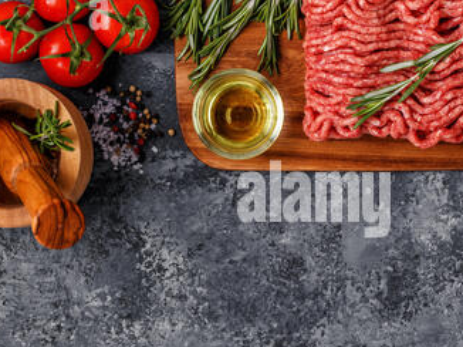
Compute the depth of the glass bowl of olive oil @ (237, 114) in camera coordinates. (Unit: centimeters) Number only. 60.1
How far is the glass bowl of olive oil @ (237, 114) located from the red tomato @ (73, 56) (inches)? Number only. 4.6
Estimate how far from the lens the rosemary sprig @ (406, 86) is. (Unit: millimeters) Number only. 576
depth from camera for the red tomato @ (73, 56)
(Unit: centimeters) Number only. 56.3
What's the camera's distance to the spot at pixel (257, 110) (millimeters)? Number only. 600
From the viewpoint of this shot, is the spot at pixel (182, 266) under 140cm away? yes
